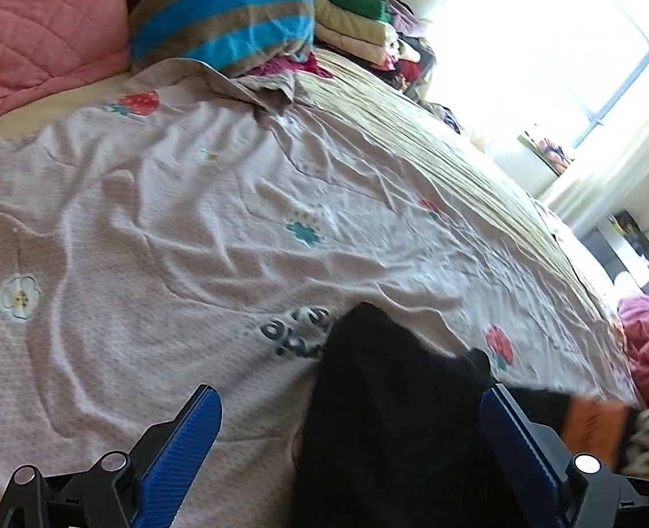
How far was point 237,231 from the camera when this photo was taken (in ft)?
1.00

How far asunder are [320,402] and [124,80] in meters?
0.51

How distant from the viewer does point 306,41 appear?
760 mm

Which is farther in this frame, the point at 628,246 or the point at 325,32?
the point at 628,246

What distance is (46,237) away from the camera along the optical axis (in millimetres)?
185

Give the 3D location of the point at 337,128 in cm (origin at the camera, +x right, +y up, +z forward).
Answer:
(2.1, 24.4, 60.5)

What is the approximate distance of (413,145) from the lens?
875 mm

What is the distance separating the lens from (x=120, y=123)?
323 mm

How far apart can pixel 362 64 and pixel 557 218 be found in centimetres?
125.8

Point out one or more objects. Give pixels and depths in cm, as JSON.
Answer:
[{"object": "orange knitted cuff", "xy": [597, 425], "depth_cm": 14.7}, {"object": "small black garment", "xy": [396, 437], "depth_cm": 16.2}, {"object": "striped blanket", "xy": [223, 11], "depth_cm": 46.4}, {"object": "pale floral bedsheet", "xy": [120, 230], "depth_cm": 23.5}]

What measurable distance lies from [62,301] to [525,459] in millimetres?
243

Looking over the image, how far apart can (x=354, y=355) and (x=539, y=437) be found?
0.13 meters

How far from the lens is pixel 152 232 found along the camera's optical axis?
0.25 m

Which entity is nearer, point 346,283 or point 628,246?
point 346,283

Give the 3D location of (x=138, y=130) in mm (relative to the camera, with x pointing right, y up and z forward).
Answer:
(-203, 148, 330)

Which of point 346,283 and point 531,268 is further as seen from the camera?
point 531,268

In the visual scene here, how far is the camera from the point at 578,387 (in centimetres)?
45.2

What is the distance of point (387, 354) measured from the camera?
0.642ft
